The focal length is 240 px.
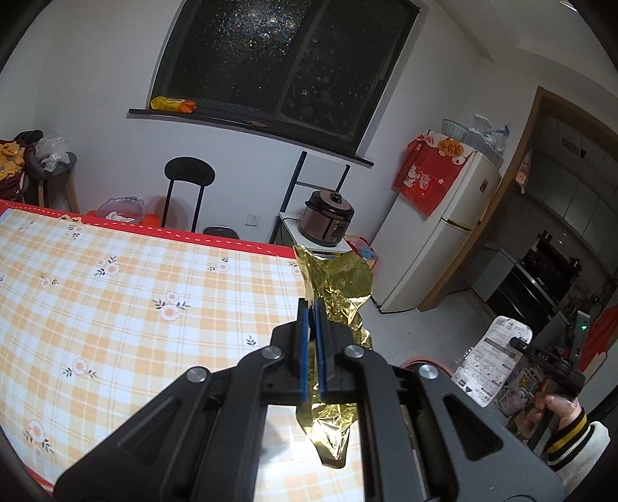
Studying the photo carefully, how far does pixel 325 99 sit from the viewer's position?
4.402 feet

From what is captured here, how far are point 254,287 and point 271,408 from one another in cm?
26.7

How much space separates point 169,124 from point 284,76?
711 millimetres

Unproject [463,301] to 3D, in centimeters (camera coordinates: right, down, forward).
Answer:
(190.1, 66.2, 244.6)

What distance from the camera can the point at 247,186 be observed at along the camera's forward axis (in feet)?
4.547

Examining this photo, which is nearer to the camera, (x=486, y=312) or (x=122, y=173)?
(x=122, y=173)

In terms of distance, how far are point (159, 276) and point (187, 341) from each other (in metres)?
0.166

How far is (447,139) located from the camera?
1277mm

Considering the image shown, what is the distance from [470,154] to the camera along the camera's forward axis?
113.3 centimetres

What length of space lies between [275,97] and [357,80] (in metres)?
0.594

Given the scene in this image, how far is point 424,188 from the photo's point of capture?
1.461 metres

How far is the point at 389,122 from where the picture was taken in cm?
143.8

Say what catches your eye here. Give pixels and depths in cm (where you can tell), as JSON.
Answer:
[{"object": "table", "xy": [116, 294], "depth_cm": 33.7}, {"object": "crumpled gold foil wrapper", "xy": [340, 286]}, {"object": "black chair", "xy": [189, 171], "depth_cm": 91.8}]

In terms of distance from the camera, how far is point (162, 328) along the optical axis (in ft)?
1.106

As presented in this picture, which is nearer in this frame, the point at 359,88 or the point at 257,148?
the point at 257,148

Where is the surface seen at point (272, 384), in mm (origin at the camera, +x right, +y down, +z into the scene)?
(-11, 42, 64)

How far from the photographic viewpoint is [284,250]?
666 millimetres
